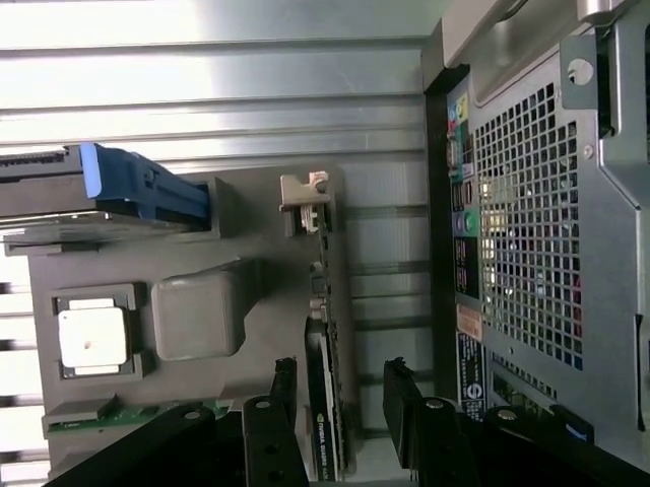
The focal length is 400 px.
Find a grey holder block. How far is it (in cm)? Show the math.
Position in the image: (201, 308)
Endpoints: (205, 270), (213, 356)
Apparent size = sqrt((213 - 205)^2 + (356 - 270)^2) = 86 px
True size ≈ 3.0 cm
Depth = focal length * true size / apparent size = 400 * 3.0 / 86 = 14.0 cm
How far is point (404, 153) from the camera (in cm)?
28.3
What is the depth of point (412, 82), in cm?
28.0
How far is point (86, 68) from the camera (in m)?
0.274
